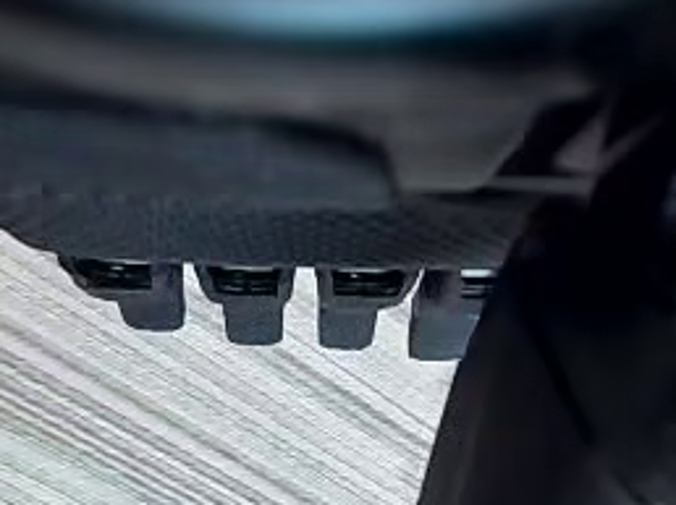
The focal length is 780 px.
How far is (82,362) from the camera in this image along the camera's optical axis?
1.876 ft

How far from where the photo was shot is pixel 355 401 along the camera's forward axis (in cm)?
65.7

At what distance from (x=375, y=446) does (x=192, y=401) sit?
16.4 cm

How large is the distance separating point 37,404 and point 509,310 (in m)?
0.555

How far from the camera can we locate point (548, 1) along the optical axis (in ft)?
0.163

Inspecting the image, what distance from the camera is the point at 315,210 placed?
66mm

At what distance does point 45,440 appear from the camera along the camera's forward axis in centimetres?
54.5

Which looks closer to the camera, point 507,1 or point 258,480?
point 507,1

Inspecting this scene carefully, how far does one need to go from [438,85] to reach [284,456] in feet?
1.943

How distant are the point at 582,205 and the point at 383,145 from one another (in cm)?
1.5

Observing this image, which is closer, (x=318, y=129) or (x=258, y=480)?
(x=318, y=129)

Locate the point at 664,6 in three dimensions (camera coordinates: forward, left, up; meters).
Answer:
(0.049, -0.019, 0.013)

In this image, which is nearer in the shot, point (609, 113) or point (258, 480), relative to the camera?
point (609, 113)

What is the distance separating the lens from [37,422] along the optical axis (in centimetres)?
54.7

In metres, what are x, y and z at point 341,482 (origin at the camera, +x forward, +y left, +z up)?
(0.631, -0.003, -0.191)

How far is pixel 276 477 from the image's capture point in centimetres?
61.0

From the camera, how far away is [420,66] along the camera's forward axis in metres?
0.052

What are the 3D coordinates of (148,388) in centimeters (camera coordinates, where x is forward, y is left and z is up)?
(58.6, 14.6, -10.3)

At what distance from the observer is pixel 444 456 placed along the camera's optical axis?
0.202 feet

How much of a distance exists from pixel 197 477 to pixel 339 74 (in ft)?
1.877
